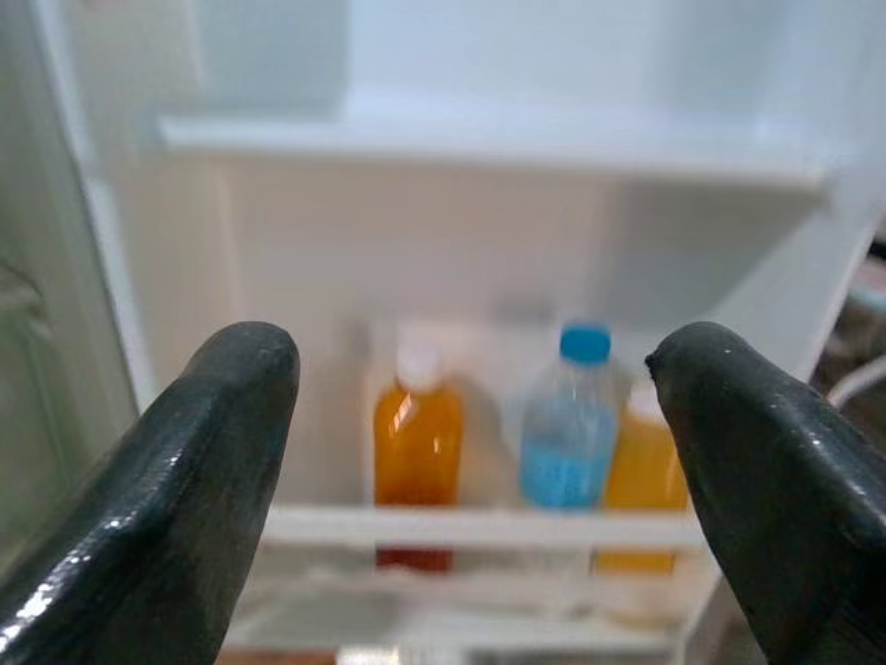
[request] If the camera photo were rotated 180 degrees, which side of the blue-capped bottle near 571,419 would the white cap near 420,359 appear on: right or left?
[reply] right
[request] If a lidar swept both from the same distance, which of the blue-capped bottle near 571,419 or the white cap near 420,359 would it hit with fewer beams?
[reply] the white cap
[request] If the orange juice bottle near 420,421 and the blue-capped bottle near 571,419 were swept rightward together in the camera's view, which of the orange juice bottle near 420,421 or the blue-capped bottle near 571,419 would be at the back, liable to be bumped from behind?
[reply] the orange juice bottle
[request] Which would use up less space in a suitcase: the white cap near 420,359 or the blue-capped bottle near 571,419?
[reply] the white cap
